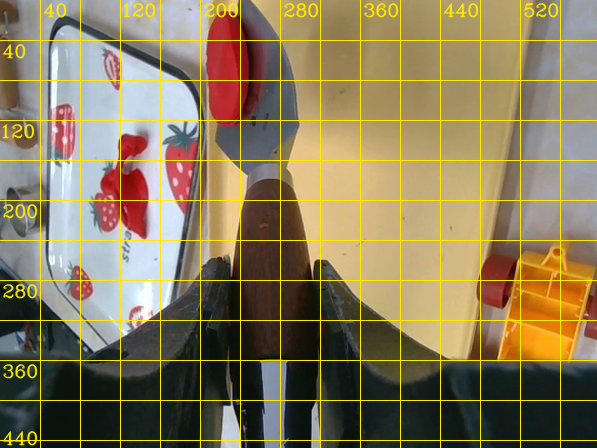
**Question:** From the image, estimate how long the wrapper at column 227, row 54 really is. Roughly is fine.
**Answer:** It's 56 mm long.

